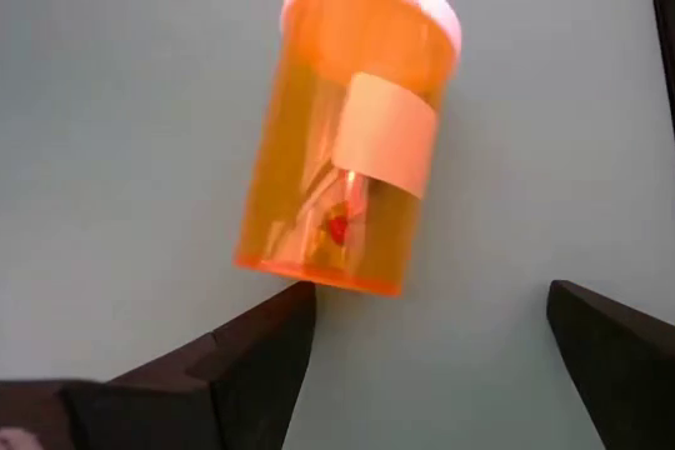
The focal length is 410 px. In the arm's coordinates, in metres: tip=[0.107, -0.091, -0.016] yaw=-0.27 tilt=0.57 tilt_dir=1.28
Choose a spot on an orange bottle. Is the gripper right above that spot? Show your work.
Orange bottle: pixel (345, 148)
Going straight down, the gripper lands at: (431, 295)
Gap right in the picture ≈ -0.020 m
Gap up in the picture ≈ 0.027 m
Picture right, in the arm's axes = (cos(yaw), sin(yaw)) = (cos(-0.27), sin(-0.27)) = (0.964, -0.267)
Picture up, in the arm's axes = (-sin(yaw), cos(yaw)) = (0.267, 0.964)
Move = gap right * picture right + gap up * picture up = -0.020 * (0.964, -0.267) + 0.027 * (0.267, 0.964) = (-0.012, 0.031) m
New position = tip + move = (0.107, -0.091) + (-0.012, 0.031) = (0.095, -0.060) m
Distance to move = sqrt((-0.012)^2 + 0.031^2) = 0.033 m
Lined up (within 0.02 m)? 0.033 >= 0.02, so no
